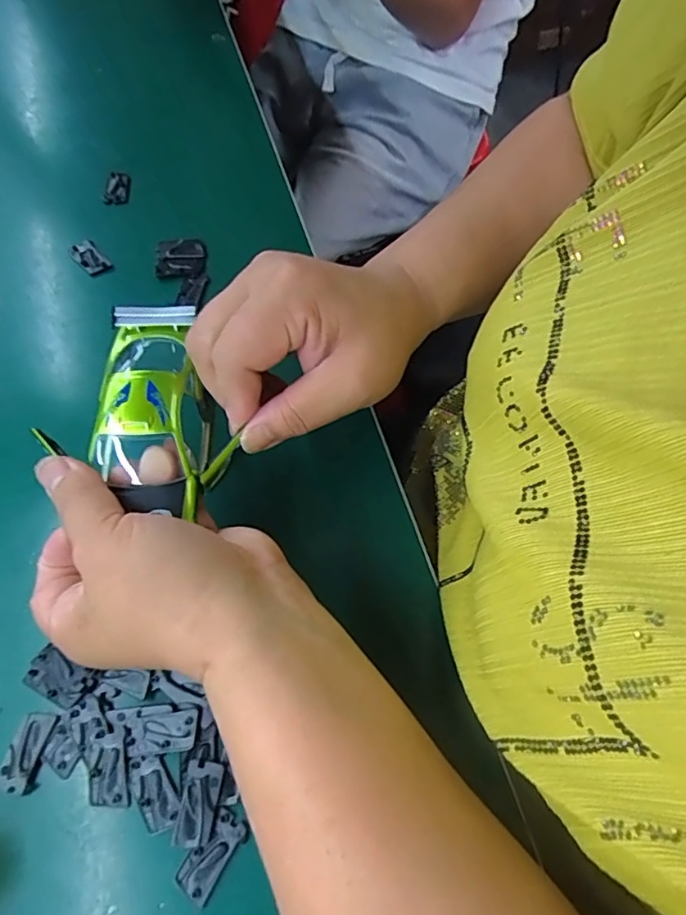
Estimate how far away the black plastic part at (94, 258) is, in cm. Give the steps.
Opposite edges: (76, 243), (103, 273)
Physical size ≈ 2.9 cm
Size in pixels = √((103 − 76)² + (273 − 243)²) = 40 px
Focal length ≈ 550 px
Distance from the camera = focal length × physical size / size in pixels = 550 × 2.9 / 40 = 39.9 cm
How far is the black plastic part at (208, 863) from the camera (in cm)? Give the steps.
Opposite edges: (237, 814), (186, 895)
Physical size ≈ 4.2 cm
Size in pixels = √((237 − 186)² + (895 − 814)²) = 96 px
Distance from the camera = focal length × physical size / size in pixels = 550 × 4.2 / 96 = 24.1 cm
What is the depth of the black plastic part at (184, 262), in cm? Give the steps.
Opposite edges: (155, 259), (207, 259)
Physical size ≈ 3.7 cm
Size in pixels = 207 − 155 = 52 px
Distance from the camera = focal length × physical size / size in pixels = 550 × 3.7 / 52 = 39.1 cm
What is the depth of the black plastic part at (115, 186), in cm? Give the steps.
Opposite edges: (116, 171), (116, 206)
Physical size ≈ 2.7 cm
Size in pixels = 206 − 171 = 35 px
Distance from the camera = focal length × physical size / size in pixels = 550 × 2.7 / 35 = 42.4 cm
